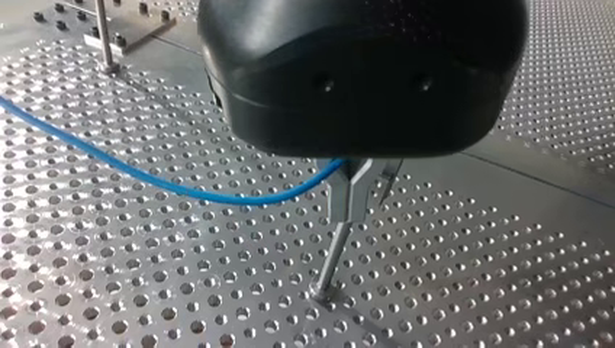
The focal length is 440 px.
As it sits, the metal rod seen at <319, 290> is 2.8 inches tall.
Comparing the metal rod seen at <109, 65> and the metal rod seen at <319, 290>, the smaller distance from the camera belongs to the metal rod seen at <319, 290>.
